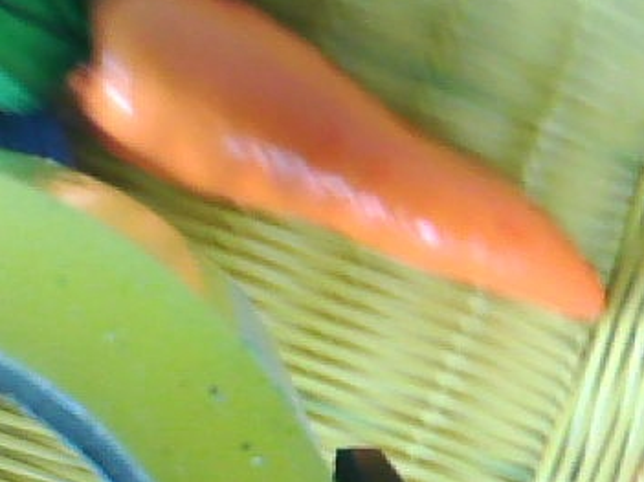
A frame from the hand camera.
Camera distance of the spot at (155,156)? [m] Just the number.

0.202

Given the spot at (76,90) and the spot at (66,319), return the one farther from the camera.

spot at (76,90)

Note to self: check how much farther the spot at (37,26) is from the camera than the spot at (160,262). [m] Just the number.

0.114

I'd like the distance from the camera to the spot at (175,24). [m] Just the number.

0.193

